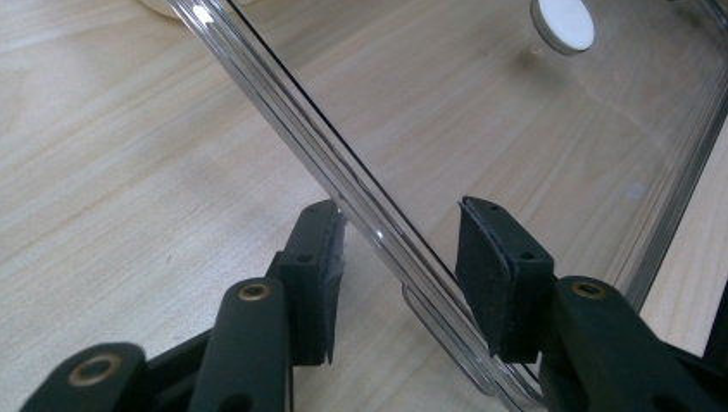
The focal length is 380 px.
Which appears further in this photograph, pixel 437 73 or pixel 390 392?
pixel 437 73

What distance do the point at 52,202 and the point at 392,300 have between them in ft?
0.384

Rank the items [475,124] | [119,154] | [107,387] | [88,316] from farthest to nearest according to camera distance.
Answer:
[475,124], [119,154], [88,316], [107,387]

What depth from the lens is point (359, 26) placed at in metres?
0.186

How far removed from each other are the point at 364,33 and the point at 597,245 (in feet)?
0.478

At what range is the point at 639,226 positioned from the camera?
170 mm

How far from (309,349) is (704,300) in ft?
0.589

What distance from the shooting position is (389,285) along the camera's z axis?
0.129 m

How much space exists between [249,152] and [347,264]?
5.7 cm

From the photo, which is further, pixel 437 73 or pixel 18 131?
pixel 437 73

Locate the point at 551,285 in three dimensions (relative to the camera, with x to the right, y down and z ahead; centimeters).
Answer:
(3.6, 1.5, 7.2)

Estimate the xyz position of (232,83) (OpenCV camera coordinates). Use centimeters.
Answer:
(-5.5, -5.1, 15.6)

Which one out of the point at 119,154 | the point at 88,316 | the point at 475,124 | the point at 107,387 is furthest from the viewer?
the point at 475,124

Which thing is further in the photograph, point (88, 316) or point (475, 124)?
point (475, 124)

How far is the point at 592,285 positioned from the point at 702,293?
14.2 centimetres

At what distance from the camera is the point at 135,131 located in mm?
138

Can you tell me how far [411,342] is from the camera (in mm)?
127

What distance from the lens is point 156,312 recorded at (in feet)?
0.376

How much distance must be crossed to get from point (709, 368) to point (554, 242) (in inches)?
3.92

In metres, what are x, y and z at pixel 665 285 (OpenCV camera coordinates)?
(0.130, 0.034, 0.160)

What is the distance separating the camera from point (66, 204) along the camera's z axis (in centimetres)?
12.2

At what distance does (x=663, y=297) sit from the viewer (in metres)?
0.157

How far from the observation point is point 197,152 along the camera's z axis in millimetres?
139
